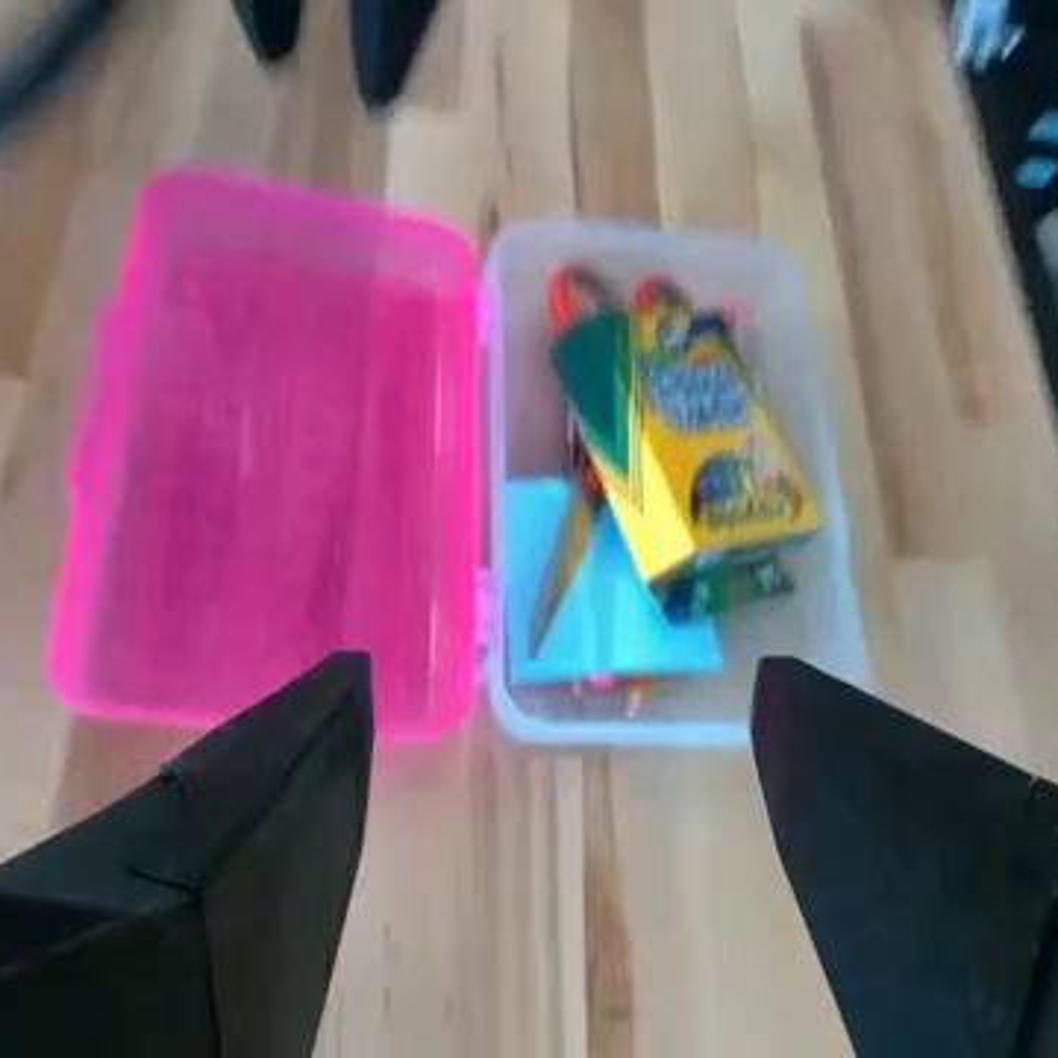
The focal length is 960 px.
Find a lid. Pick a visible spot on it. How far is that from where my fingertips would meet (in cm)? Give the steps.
Where the fingertips would meet: pixel (582, 704), depth ≈ 11.0 cm
Lid: pixel (268, 483), depth ≈ 37.5 cm
Forward = object depth - fingertip depth = 37.5 - 11.0 = 26.5 cm
Right of the fingertips ≈ -9.9 cm
Down from the fingertips ≈ -4.1 cm
Straight-line distance = √(forward² + right² + down²) = √(26.5² + (-9.9)² + (-4.1)²) = 28.6 cm
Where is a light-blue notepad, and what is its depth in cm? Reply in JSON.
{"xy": [583, 612], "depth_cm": 34.4}
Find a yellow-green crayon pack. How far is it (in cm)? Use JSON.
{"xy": [703, 442], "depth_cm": 33.8}
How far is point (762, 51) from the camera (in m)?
0.54
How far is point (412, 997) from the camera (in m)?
0.31
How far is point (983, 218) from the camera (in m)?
0.50
